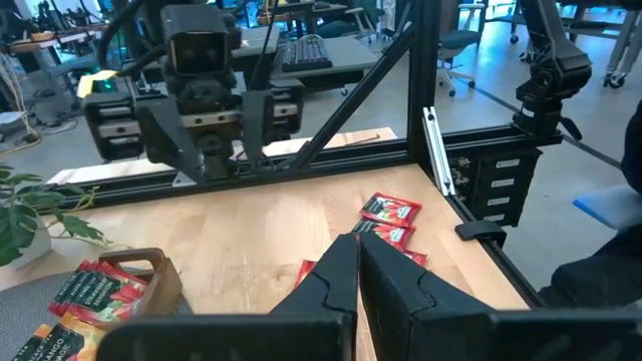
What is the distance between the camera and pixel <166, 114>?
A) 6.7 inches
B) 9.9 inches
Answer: B
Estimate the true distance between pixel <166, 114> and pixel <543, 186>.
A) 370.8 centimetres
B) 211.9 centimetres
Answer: B
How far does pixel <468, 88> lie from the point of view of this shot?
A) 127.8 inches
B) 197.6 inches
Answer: A
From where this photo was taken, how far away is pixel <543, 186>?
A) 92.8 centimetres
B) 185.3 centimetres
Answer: B
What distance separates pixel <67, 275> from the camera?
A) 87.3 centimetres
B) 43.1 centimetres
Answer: B
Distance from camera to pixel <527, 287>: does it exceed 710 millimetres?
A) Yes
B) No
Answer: B
